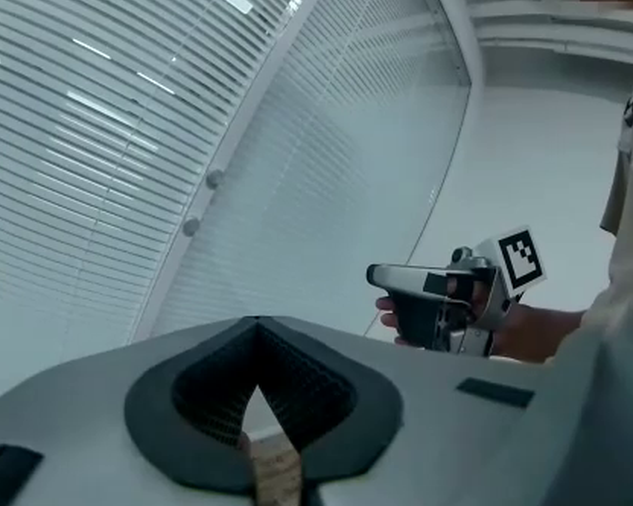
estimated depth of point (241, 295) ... 0.612m
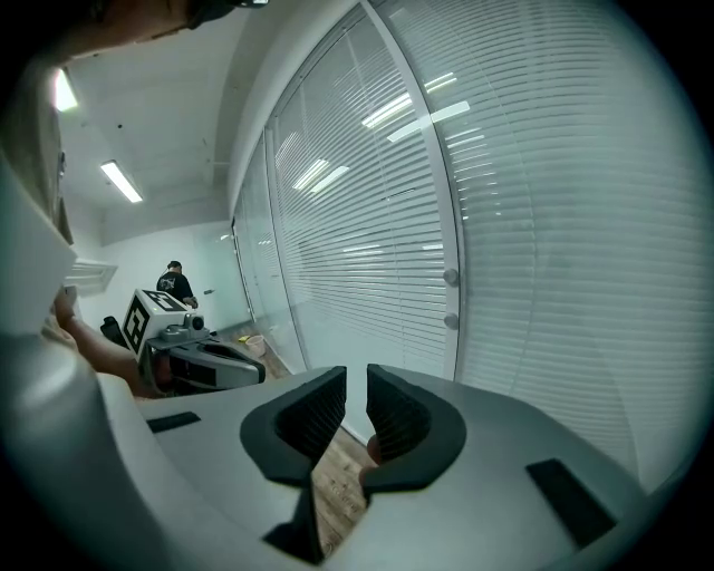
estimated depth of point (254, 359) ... 0.171m
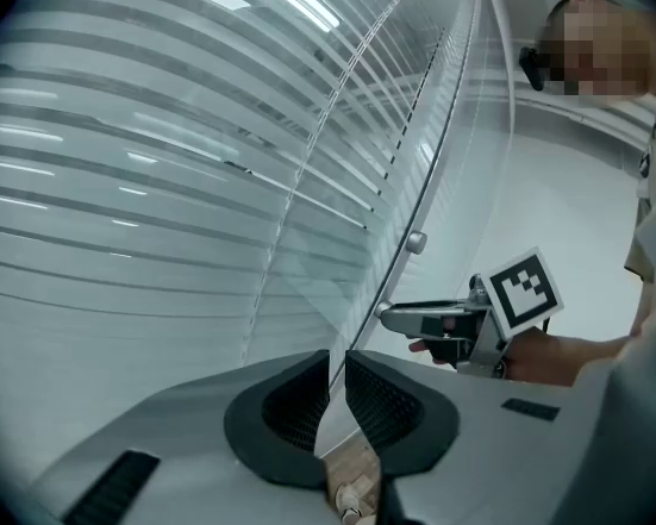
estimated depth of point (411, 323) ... 0.185m
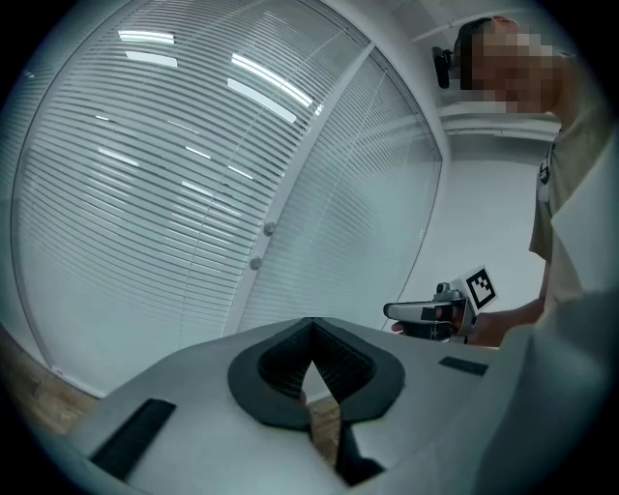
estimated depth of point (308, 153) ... 0.420m
